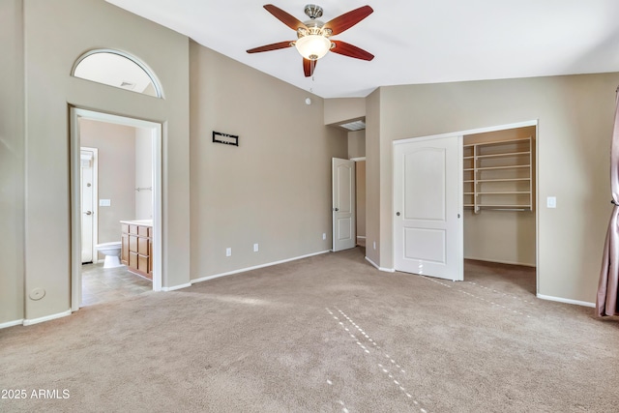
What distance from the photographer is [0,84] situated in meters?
2.46

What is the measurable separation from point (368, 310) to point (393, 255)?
1855 millimetres

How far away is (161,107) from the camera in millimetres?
3398

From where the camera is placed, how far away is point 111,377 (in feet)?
5.91

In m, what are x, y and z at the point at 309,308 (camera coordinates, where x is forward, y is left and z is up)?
(3.01, 0.01, -1.08)

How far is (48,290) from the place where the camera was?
268 centimetres

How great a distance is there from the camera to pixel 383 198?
4695mm

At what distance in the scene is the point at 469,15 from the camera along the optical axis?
257 cm

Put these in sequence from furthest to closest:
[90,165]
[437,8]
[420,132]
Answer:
[90,165], [420,132], [437,8]

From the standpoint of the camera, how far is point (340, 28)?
2432mm

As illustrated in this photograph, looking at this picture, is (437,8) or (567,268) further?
(567,268)

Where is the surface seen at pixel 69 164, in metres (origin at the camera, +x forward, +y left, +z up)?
(2.81, 2.40, 0.42)

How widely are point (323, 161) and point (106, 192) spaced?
14.1 ft

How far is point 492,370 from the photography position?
1.89 meters

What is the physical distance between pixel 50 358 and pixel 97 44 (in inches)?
116

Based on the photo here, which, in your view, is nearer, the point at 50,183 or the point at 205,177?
the point at 50,183

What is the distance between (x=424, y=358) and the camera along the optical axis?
2043 millimetres

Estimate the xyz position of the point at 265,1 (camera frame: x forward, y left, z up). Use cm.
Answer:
(274, 43, 200)

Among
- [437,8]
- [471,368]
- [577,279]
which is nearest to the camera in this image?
[471,368]

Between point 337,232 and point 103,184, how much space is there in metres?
4.75

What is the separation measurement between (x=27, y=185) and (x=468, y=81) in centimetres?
518

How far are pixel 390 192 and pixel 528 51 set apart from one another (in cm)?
238

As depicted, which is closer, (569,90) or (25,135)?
(25,135)
